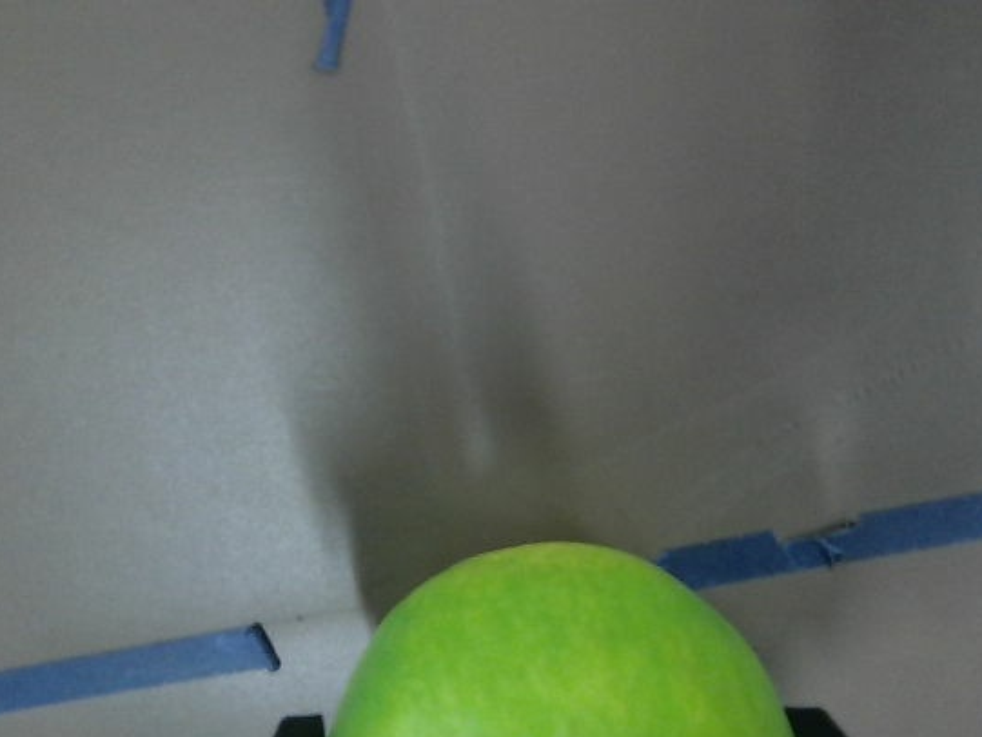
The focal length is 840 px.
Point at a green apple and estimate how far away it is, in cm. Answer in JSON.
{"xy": [552, 708], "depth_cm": 11.7}
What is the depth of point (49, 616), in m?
0.166
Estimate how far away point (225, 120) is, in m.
0.134
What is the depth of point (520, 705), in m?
0.118
